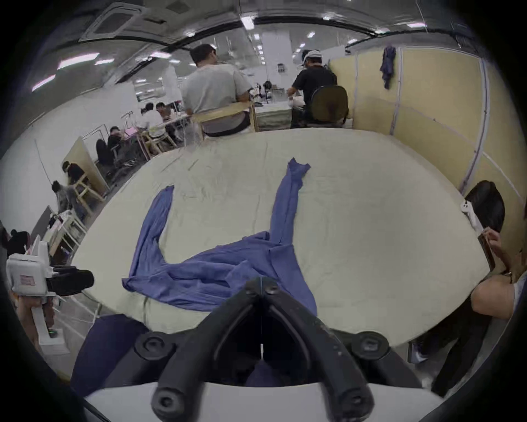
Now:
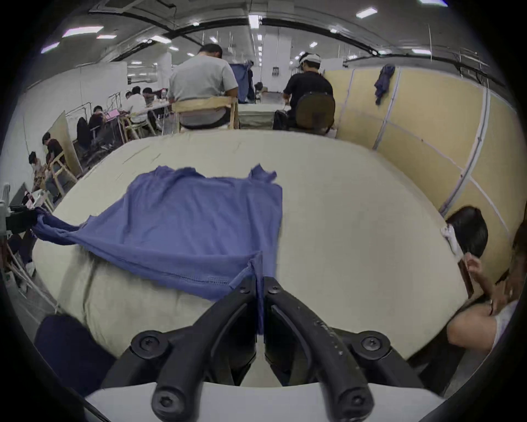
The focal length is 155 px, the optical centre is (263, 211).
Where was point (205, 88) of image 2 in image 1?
[223, 96]
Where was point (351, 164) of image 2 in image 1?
[371, 152]
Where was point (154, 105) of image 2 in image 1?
[173, 118]
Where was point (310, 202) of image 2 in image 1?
[339, 190]
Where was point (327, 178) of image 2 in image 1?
[351, 168]
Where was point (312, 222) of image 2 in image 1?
[343, 206]
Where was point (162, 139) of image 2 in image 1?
[191, 149]
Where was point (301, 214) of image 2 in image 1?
[334, 201]
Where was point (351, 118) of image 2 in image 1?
[364, 105]
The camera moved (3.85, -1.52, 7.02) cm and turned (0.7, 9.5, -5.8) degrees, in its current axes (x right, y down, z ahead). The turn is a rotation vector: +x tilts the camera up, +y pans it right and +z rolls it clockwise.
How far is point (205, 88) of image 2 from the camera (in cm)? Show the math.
Match in image 1: (223, 96)
Lens distortion: too large to triangulate
Depth ≈ 82.2 cm
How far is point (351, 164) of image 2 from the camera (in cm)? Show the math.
Match in image 1: (371, 152)
Lens distortion: too large to triangulate
Depth ≈ 63.2 cm
